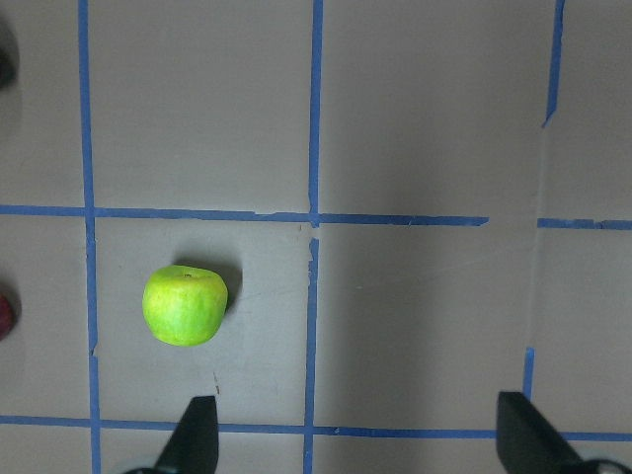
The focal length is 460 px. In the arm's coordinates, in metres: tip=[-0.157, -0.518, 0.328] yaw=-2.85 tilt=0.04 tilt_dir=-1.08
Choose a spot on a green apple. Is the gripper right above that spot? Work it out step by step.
Green apple: pixel (185, 298)
Where the gripper would land: (335, 271)
Offset right in the image ≈ -0.141 m
Offset up in the image ≈ -0.014 m
Image right, in the arm's axes = (cos(yaw), sin(yaw)) = (cos(-2.85), sin(-2.85)) = (-0.958, -0.287)
Image up, in the arm's axes = (-sin(yaw), cos(yaw)) = (0.287, -0.958)
Move = offset right × image right + offset up × image up = -0.141 × (-0.958, -0.287) + (-0.014) × (0.287, -0.958) = (0.131, 0.054) m
New position = tip + move = (-0.157, -0.518) + (0.131, 0.054) = (-0.026, -0.464) m
Distance to move = √(0.131² + 0.054²) = 0.142 m
Lined up (within 0.02 m)? 0.142 ≥ 0.02, so no
